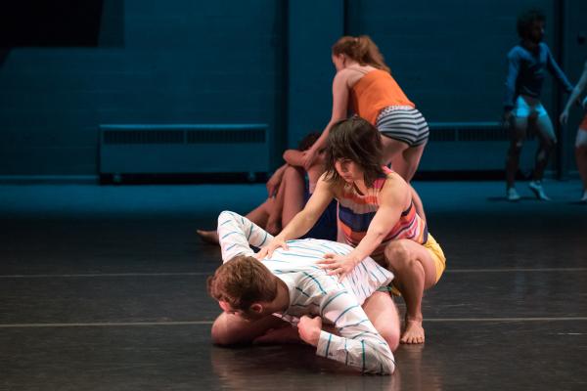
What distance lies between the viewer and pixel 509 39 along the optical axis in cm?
1841

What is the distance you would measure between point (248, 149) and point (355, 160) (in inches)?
473

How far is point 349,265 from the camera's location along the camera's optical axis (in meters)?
5.79

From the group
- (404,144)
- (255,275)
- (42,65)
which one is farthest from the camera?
(42,65)

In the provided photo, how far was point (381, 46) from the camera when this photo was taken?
1817 centimetres

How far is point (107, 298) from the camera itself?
25.7ft

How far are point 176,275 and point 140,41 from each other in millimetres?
9183

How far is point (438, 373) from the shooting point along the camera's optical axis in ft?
18.5

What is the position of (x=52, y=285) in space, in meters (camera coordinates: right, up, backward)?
(-1.08, -0.41, -8.36)

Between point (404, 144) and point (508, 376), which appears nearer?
point (508, 376)

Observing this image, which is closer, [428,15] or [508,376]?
[508,376]

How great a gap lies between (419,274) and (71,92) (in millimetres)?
11838

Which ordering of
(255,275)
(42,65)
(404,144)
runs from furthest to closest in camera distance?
(42,65) > (404,144) > (255,275)

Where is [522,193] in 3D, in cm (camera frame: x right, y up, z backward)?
(200, 2, -1628)

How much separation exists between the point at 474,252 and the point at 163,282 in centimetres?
227

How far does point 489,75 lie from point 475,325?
11785 millimetres

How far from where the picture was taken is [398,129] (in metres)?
9.14

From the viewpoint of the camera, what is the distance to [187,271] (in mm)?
9043

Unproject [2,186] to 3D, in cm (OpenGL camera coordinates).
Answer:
(-275, 9, -1764)

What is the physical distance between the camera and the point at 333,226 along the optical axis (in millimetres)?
8692

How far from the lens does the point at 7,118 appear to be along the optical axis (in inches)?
696

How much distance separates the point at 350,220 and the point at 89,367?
110 cm

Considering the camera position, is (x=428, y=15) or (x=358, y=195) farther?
(x=428, y=15)
